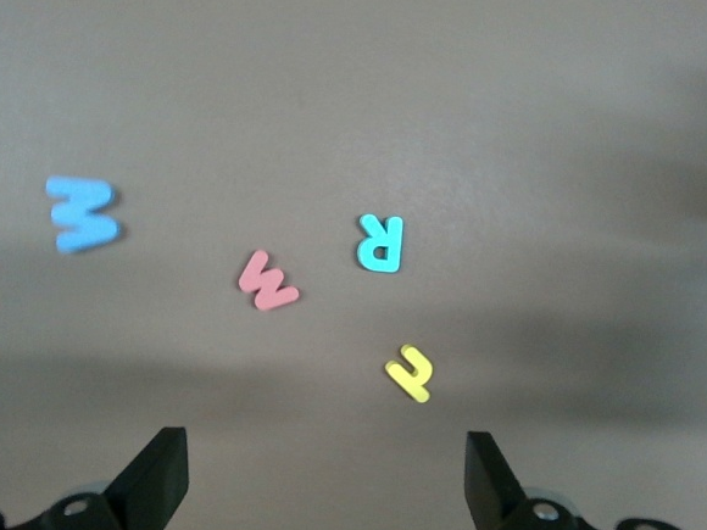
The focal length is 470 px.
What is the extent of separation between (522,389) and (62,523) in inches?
11.19

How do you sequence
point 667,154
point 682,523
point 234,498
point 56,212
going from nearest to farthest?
point 56,212 → point 234,498 → point 667,154 → point 682,523

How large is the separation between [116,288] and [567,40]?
1.041 feet

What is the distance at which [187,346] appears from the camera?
0.275 m

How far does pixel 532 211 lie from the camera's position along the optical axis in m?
0.310

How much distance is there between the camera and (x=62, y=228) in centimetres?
25.8

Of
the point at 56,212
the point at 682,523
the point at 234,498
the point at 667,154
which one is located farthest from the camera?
the point at 682,523

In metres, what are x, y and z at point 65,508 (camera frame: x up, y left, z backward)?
(-0.053, 0.063, -0.102)

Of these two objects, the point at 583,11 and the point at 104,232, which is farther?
the point at 583,11

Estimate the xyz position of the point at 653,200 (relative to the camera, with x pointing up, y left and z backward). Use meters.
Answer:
(0.045, -0.210, -0.327)

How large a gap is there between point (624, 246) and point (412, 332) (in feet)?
0.534

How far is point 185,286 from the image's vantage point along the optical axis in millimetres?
273

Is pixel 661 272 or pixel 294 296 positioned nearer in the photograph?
pixel 294 296

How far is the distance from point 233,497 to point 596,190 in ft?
1.014

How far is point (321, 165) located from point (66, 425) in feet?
0.687

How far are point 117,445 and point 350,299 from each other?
16.1 centimetres

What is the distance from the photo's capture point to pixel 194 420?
0.279m

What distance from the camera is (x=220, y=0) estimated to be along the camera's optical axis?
265mm

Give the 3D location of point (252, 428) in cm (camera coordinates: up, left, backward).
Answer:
(-10.0, 6.1, -28.6)

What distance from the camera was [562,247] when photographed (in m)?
0.317

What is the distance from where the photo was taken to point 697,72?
1.069 ft

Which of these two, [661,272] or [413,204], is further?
[661,272]

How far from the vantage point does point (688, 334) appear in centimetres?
34.1
